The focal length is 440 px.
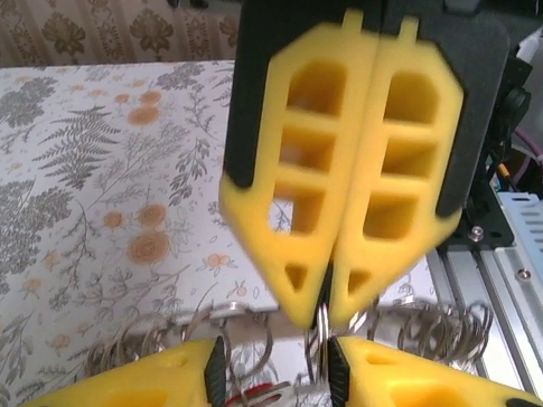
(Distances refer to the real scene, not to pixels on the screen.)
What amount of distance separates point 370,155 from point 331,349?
0.132 ft

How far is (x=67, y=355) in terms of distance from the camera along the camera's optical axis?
341 millimetres

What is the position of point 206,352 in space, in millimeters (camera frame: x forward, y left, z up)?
(82, 12, -28)

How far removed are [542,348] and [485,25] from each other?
33.0 centimetres

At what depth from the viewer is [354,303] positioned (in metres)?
0.093

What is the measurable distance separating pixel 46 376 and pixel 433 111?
1.151 feet

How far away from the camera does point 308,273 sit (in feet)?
0.296

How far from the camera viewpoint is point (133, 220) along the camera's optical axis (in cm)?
43.5

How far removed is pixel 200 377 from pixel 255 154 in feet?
0.134

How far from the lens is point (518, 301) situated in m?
0.357

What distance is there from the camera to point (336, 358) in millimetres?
87

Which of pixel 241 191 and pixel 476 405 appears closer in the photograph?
pixel 476 405

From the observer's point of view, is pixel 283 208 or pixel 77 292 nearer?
pixel 77 292

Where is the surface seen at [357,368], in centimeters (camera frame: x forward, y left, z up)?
(7.5, -1.5, -2.8)

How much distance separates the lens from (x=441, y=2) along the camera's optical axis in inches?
3.19

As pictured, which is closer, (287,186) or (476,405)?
(476,405)

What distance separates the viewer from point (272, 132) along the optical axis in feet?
0.272

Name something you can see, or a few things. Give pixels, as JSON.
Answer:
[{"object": "keyring", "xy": [321, 339]}]
